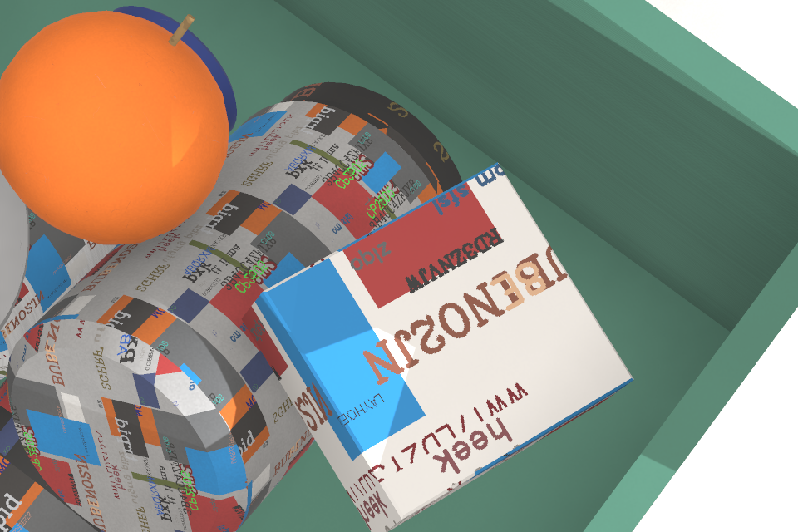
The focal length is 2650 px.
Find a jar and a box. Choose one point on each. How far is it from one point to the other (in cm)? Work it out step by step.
Jar: at (172, 339), depth ≈ 75.9 cm
Box: at (435, 348), depth ≈ 75.4 cm
Difference across the image ≈ 7.5 cm
Depth difference = 75.9 − 75.4 = 0.5 cm
Distance = √(difference across the image² + depth difference²) = √(7.5² + 0.5²) = 7.5 cm
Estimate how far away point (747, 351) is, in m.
0.724
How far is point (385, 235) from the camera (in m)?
0.760
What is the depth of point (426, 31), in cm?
87.6
